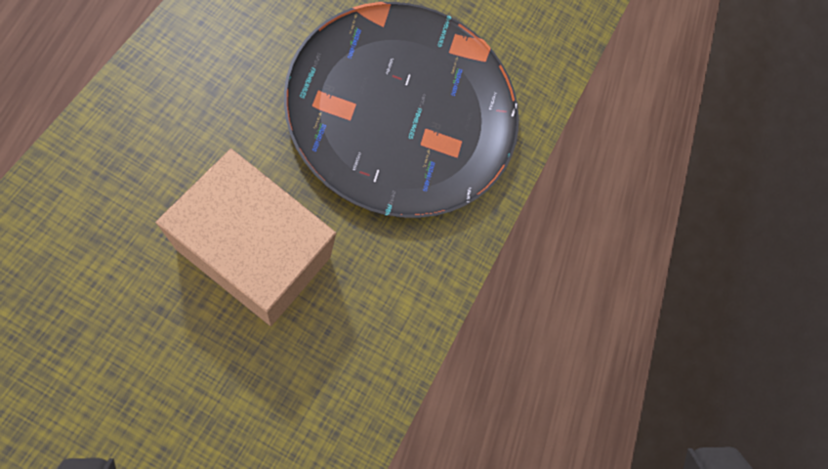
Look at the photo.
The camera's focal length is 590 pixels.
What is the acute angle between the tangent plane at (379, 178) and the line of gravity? 89°.
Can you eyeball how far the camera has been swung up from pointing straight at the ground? 20°.
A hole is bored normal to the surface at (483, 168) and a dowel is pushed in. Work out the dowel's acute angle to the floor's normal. 22°.
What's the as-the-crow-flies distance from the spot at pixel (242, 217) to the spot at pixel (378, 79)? 15 cm.
